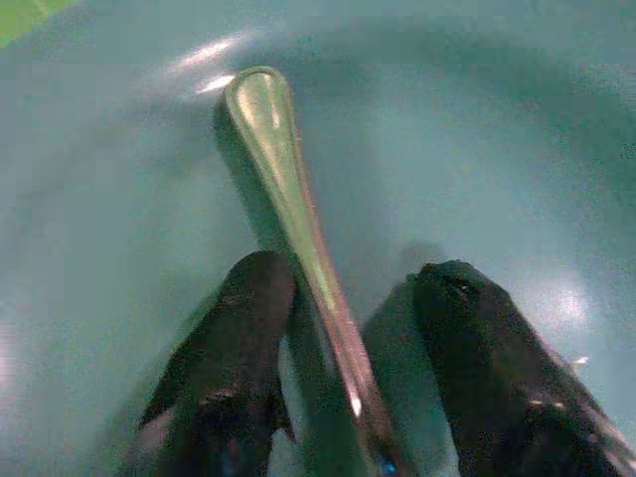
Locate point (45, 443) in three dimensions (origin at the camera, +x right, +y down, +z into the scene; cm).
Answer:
(-6.2, 4.7, 9.0)

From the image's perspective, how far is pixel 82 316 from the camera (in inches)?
3.89

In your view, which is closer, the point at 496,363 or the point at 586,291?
the point at 496,363

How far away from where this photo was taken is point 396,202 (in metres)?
0.109

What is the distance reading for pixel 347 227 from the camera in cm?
10.8

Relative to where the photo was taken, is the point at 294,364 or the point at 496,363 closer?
the point at 496,363

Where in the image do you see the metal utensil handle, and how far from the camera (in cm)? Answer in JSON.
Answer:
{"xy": [295, 228], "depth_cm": 9.9}

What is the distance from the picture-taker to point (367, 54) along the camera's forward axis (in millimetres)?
115

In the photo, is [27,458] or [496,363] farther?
[27,458]

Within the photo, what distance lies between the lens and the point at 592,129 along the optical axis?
0.343 feet

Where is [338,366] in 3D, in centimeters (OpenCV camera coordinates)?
(0.4, 2.8, 8.8)

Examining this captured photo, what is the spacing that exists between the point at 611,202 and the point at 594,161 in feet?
0.037

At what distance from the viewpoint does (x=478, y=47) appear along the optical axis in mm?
111

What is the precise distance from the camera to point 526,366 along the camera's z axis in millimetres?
63

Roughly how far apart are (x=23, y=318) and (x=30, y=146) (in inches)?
1.73

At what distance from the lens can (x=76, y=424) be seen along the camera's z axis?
93mm

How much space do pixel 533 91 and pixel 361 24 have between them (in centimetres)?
5.1
